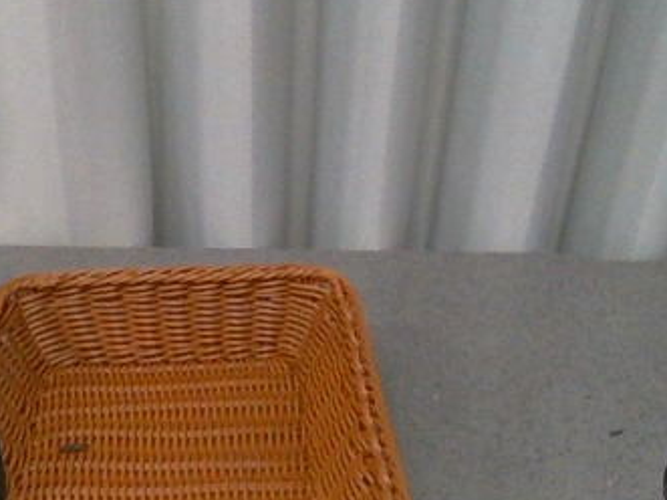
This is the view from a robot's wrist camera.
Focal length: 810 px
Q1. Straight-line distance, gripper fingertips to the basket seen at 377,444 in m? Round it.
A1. ~0.31 m

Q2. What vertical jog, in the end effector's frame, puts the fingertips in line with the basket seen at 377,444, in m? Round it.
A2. 0.21 m down

